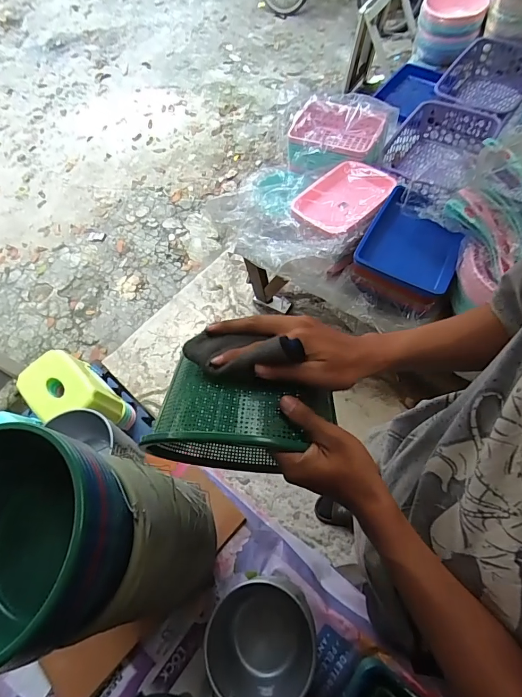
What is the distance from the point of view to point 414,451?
1.499 feet

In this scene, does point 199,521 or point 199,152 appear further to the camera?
point 199,152

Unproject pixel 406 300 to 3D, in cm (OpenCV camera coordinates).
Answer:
(41.2, -13.6, 109.3)

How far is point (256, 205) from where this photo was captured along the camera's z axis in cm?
124.4

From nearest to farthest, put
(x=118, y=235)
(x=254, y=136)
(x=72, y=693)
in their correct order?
1. (x=72, y=693)
2. (x=118, y=235)
3. (x=254, y=136)

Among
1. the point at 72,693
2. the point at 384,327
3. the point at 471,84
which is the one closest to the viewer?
the point at 72,693

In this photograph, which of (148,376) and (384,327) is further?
(148,376)

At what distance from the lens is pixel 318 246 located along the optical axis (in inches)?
44.63

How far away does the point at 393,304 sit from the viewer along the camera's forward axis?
1153mm

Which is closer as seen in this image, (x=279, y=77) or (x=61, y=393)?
(x=61, y=393)

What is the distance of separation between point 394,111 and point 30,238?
1926 mm

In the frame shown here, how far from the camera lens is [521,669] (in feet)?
1.043

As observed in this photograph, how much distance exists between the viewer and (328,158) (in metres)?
1.247

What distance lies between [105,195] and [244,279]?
1.063 m

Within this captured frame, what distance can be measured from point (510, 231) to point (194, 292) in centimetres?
130.4

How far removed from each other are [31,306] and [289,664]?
1.863 metres

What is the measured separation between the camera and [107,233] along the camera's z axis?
6.916 ft

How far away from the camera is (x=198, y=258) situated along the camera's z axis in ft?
6.413

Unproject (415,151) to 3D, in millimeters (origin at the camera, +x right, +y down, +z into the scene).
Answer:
(589, -747, 1469)

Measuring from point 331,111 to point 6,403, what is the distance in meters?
1.737

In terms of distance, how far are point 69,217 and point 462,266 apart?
6.784 ft

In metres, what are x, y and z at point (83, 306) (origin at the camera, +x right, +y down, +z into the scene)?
(-0.866, -0.204, 1.889)

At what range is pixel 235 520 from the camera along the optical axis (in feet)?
3.227
